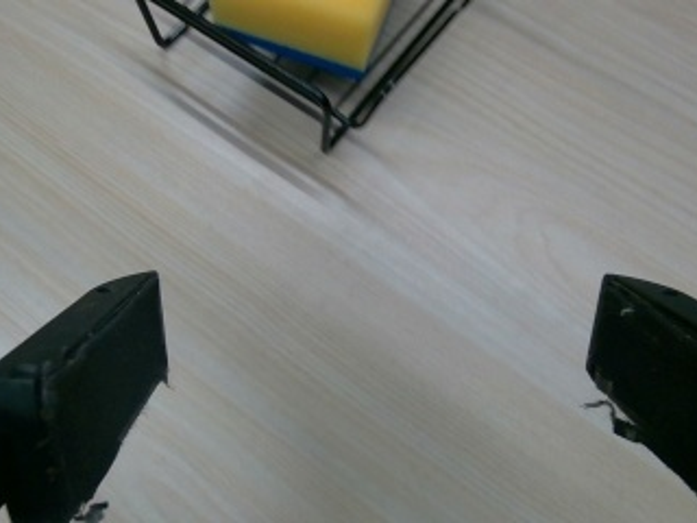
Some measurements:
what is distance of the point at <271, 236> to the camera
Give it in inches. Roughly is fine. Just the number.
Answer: 9
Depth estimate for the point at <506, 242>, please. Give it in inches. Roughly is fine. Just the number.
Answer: 9
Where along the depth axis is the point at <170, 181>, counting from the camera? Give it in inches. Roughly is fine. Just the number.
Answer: 9
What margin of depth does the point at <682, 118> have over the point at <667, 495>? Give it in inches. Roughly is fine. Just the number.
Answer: 2
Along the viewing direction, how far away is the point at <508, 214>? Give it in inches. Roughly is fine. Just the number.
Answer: 9
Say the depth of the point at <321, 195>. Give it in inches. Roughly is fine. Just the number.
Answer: 9
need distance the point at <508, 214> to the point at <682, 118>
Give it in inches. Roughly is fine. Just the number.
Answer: 5
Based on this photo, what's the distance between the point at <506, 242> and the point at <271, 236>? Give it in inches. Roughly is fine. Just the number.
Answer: 4
